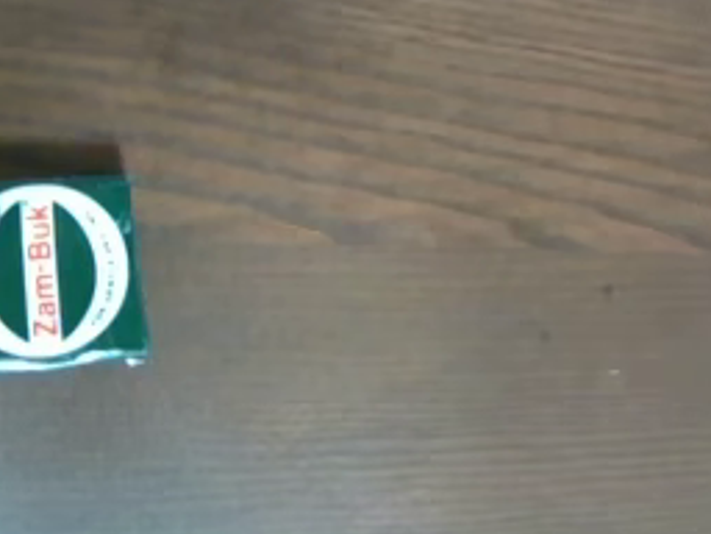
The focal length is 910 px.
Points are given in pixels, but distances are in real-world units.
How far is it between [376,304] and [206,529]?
104 mm

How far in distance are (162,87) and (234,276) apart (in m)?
0.077

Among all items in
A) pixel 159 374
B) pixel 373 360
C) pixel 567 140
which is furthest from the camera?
pixel 567 140

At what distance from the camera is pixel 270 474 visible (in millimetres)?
340

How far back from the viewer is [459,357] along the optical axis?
371 mm

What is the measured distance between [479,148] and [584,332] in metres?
0.091

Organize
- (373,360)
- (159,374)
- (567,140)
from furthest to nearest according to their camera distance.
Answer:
(567,140)
(373,360)
(159,374)

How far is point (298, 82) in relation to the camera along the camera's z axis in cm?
35.7

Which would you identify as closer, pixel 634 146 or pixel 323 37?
pixel 323 37

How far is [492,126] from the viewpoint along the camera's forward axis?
1.267 feet

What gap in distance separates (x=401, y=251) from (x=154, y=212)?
0.100 m

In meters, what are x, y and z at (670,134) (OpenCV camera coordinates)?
(0.147, -0.062, 0.419)

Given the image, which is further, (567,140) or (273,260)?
(567,140)

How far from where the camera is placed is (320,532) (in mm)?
345

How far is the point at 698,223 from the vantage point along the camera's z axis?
16.53 inches

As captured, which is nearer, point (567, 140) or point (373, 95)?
point (373, 95)

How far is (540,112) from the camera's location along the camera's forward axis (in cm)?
39.6

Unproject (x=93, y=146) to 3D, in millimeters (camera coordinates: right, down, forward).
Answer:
(-96, -45, 327)

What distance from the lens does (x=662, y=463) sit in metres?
0.401

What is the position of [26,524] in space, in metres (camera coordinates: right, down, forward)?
(-0.111, 0.086, 0.310)

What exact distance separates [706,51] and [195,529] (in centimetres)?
31.9

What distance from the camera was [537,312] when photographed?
15.19 inches

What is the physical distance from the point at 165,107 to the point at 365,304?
0.356 feet
